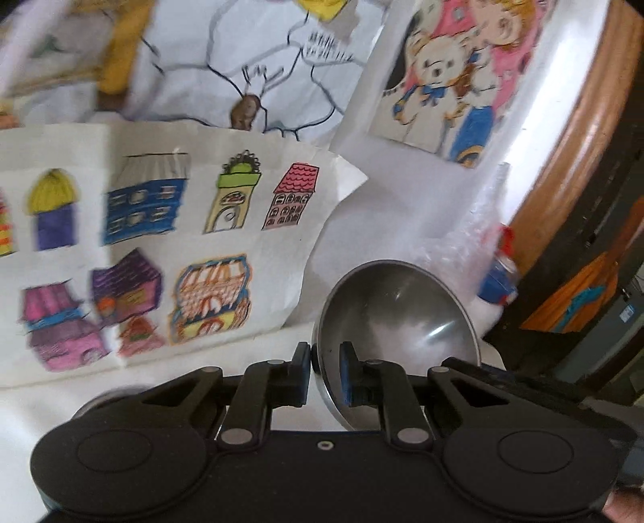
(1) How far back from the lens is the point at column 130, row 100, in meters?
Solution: approximately 0.113 m
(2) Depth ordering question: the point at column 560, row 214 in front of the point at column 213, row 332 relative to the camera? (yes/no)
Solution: no
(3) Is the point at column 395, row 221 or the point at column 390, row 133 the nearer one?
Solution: the point at column 390, row 133
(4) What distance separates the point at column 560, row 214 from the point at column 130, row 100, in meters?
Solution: approximately 0.536 m
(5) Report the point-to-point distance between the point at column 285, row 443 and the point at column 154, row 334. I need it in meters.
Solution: approximately 0.229 m
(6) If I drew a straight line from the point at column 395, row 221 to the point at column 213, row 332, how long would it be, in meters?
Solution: approximately 0.240 m
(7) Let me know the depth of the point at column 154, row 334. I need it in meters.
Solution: approximately 0.236 m
